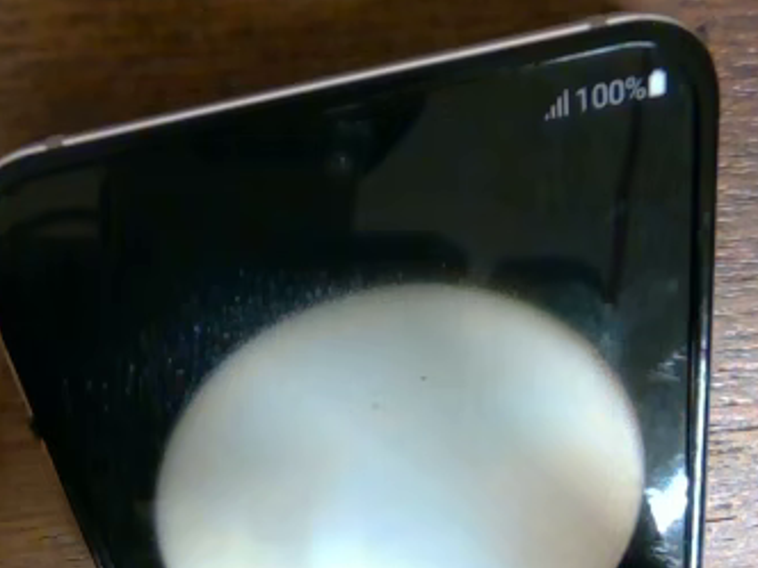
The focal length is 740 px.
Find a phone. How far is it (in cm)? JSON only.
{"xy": [498, 165], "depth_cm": 7.0}
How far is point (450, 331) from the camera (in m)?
0.076
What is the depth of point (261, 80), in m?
0.073
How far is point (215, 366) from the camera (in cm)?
7.7
